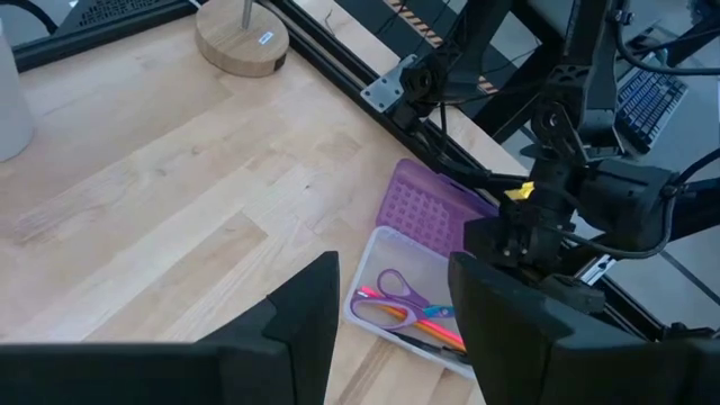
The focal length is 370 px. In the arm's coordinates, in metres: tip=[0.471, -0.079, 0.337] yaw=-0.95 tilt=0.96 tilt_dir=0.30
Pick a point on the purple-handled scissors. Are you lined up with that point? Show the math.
Purple-handled scissors: pixel (408, 302)
Going straight down, the gripper lands at: (238, 377)
Gap right in the picture ≈ 0.199 m
Gap up in the picture ≈ 0.098 m
Picture right, in the arm's axes = (cos(yaw), sin(yaw)) = (cos(-0.95), sin(-0.95)) = (0.582, -0.813)
Picture up, in the arm's axes = (-sin(yaw), cos(yaw)) = (0.813, 0.582)
Move = gap right * picture right + gap up * picture up = 0.199 * (0.582, -0.813) + 0.098 * (0.813, 0.582) = (0.195, -0.105) m
New position = tip + move = (0.471, -0.079) + (0.195, -0.105) = (0.666, -0.184) m
Length of the move = sqrt(0.195^2 + (-0.105)^2) = 0.221 m
Lined up (within 0.02 m)? 0.221 >= 0.02, so no
